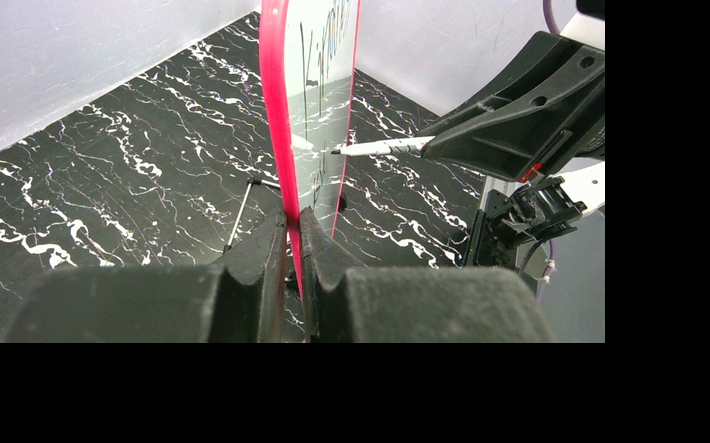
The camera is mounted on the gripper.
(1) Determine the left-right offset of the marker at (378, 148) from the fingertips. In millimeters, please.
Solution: right by 61 mm
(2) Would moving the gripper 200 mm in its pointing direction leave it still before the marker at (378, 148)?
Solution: no
